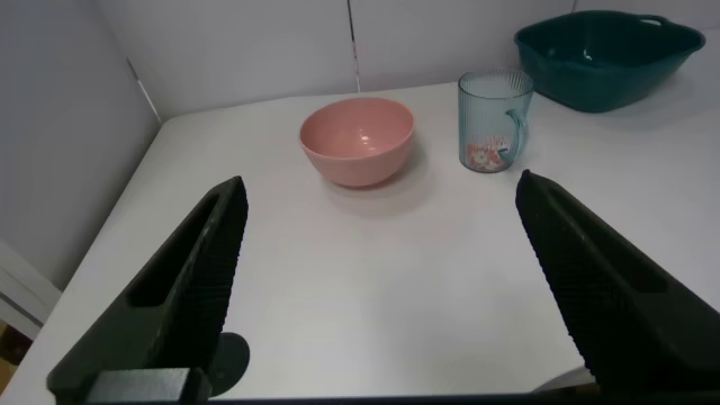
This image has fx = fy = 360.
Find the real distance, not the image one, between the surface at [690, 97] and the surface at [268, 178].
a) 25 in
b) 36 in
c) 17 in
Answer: a) 25 in
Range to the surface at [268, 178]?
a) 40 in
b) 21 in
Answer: b) 21 in
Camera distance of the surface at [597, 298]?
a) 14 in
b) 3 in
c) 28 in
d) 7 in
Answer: b) 3 in
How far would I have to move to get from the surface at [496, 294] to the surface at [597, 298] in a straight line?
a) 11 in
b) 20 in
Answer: a) 11 in
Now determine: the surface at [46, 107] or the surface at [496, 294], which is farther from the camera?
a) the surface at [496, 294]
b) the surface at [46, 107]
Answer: b) the surface at [46, 107]
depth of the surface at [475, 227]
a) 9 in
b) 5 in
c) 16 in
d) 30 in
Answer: c) 16 in
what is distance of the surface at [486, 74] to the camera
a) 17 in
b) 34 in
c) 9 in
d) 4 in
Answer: a) 17 in
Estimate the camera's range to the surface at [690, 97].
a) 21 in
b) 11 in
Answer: a) 21 in
